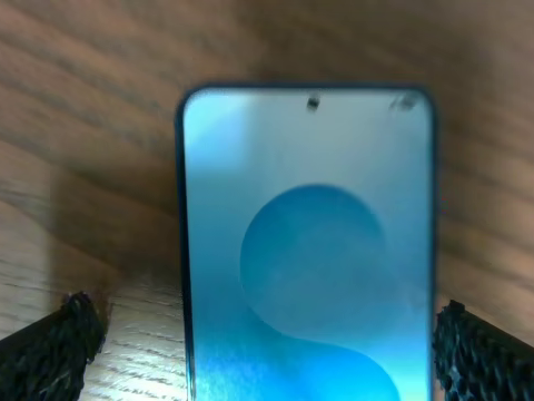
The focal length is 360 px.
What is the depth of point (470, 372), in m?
0.08
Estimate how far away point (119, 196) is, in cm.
10.1
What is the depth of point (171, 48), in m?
0.10
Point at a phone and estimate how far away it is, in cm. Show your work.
Pixel: (306, 156)
Endpoints: (183, 242), (433, 242)
Span in pixels = 433 - 183 = 250 px
Actual span ≈ 7.3 cm
Depth = focal length * actual span / span in pixels = 360 * 7.3 / 250 = 10.5 cm
